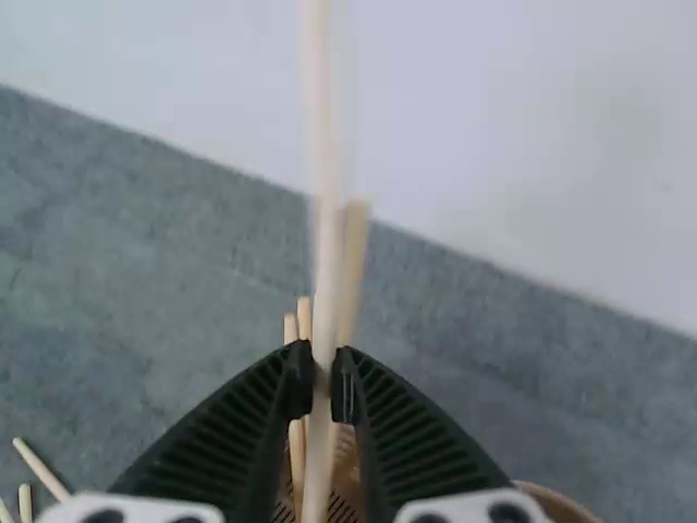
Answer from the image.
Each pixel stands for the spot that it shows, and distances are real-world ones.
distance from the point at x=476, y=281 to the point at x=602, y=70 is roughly 190 millimetres
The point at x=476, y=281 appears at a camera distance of 418 millimetres.
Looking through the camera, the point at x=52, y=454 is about 298 millimetres away.
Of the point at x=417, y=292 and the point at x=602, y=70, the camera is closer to the point at x=602, y=70.
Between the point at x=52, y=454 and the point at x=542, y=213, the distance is 369 millimetres.
